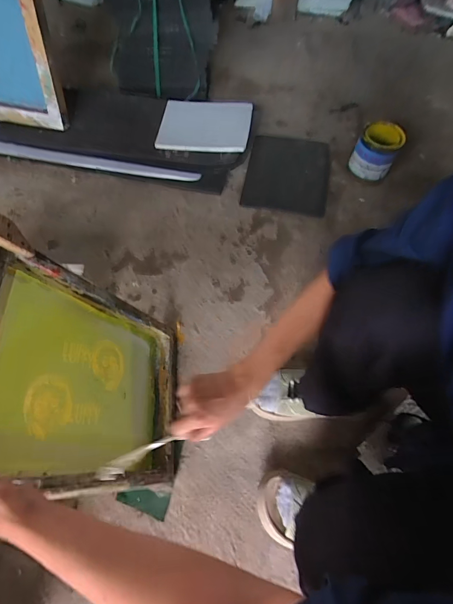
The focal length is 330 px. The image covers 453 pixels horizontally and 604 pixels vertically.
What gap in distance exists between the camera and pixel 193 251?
0.838m

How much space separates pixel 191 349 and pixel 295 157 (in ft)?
2.242

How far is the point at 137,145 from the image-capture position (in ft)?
3.803

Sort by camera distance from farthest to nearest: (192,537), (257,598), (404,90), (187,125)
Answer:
(404,90), (187,125), (192,537), (257,598)

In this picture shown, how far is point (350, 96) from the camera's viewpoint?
4.418ft

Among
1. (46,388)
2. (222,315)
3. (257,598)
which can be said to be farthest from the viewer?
(222,315)

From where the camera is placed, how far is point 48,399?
1.456ft

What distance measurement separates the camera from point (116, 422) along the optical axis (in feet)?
1.836

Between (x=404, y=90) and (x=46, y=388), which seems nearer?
(x=46, y=388)

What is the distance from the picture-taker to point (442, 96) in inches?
47.72

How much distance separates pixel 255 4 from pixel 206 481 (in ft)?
6.608

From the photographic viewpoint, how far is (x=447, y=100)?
3.958 ft

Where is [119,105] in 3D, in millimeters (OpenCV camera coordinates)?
(-325, -598, 1009)

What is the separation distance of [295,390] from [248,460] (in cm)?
15.9

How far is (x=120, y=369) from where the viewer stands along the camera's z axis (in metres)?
0.585

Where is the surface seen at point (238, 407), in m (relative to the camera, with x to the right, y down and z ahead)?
(0.015, 0.133, 0.416)

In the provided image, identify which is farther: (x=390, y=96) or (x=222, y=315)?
(x=390, y=96)

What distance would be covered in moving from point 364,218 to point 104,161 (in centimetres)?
74.1

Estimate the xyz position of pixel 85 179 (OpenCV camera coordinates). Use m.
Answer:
(-0.394, -0.340, 0.924)

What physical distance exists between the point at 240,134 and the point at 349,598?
1238 millimetres

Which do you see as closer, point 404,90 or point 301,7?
point 404,90

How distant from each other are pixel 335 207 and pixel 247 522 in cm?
79.4

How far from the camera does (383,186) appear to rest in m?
0.991
